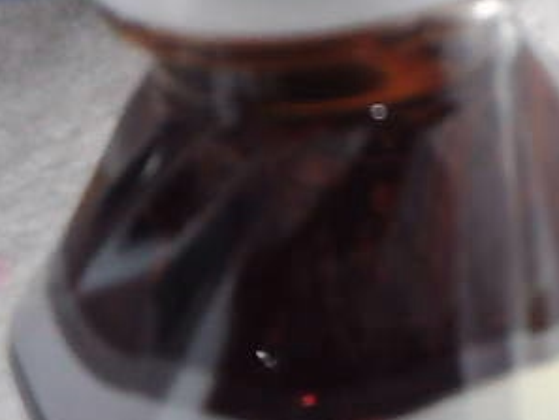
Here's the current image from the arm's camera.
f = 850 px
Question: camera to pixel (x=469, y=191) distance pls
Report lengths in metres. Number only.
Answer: 0.094

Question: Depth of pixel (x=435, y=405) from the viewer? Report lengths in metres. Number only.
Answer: 0.051

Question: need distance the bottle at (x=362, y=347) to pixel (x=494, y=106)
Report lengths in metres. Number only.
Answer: 0.105

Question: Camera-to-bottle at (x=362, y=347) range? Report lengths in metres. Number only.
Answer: 0.059

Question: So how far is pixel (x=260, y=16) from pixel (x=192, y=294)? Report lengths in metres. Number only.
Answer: 0.022

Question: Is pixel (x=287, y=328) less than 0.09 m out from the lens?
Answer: yes

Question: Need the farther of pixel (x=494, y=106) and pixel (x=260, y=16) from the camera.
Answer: pixel (x=494, y=106)

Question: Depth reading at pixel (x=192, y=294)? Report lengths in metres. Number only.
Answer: 0.067

